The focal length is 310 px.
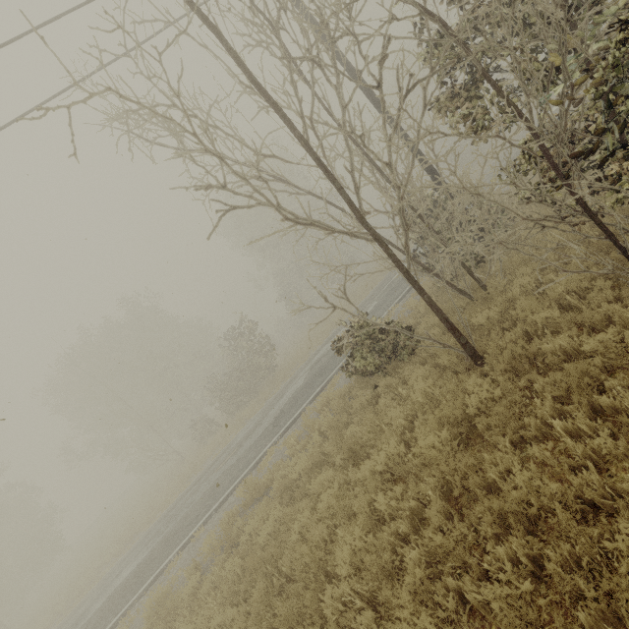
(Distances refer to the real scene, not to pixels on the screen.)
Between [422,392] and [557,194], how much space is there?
14.1 feet

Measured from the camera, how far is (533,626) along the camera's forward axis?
9.25ft

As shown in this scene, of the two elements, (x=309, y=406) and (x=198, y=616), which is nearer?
(x=198, y=616)

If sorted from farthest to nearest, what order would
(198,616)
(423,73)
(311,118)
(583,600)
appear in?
(423,73), (198,616), (311,118), (583,600)

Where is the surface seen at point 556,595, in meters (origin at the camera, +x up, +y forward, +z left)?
(-2.54, 2.85, -2.19)

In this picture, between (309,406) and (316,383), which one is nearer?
(309,406)

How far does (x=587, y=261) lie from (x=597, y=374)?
3.30 meters

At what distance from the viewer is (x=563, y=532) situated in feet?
9.66

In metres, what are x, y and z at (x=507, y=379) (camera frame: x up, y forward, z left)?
(-1.06, 5.11, -3.14)

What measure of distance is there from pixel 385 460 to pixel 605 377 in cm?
353

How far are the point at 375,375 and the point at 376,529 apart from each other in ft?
15.8

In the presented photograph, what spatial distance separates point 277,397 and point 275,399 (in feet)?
0.50

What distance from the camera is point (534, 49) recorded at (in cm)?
479

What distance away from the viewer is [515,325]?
6.66 meters

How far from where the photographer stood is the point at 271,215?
104ft

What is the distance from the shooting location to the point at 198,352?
107 feet

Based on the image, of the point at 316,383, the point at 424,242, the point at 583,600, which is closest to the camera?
the point at 583,600

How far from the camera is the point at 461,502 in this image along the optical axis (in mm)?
4211

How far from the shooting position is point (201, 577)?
7.65 m

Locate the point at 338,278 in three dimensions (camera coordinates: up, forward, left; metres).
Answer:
(3.92, 34.34, -2.63)

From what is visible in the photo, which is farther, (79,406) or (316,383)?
(79,406)

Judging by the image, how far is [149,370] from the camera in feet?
96.7
